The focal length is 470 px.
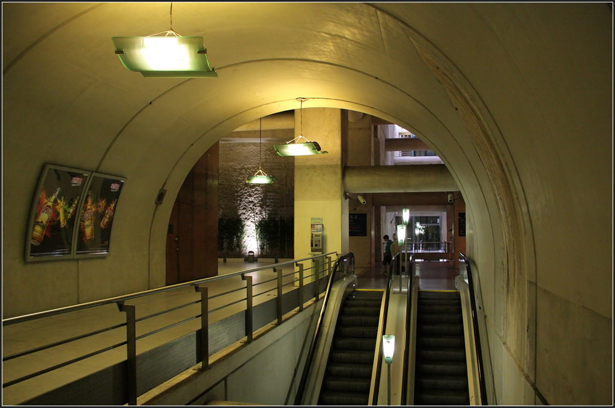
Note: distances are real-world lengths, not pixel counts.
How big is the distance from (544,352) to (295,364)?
5.74 m

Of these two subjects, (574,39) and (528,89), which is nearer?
(574,39)

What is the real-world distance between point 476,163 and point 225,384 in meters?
4.12

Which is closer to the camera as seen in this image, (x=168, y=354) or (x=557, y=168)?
(x=557, y=168)

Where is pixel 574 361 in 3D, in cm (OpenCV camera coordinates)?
(152, 90, 270)

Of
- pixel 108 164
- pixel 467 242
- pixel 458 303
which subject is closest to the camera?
pixel 108 164

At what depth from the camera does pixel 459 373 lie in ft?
26.6

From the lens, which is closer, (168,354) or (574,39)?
(574,39)

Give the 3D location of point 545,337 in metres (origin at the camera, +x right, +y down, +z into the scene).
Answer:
(1.72, 0.97, 3.43)

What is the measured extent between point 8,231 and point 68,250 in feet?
3.84

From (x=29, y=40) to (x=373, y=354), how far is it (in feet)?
23.9

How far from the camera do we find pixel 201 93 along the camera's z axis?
305 inches

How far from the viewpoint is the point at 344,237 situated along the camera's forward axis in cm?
1292

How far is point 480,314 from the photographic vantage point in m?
8.16

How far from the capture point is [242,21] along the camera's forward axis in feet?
17.9

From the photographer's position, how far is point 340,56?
6.45 metres

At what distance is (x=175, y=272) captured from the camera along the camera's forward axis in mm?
10758

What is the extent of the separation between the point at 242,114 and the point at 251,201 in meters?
9.03

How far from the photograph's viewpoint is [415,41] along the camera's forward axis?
170 inches

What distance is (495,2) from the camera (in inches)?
102

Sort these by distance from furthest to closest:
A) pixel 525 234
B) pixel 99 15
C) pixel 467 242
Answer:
pixel 467 242 > pixel 99 15 > pixel 525 234

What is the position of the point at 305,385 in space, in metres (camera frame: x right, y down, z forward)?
(-0.03, 3.15, 8.21)

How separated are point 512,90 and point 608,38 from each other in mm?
1240
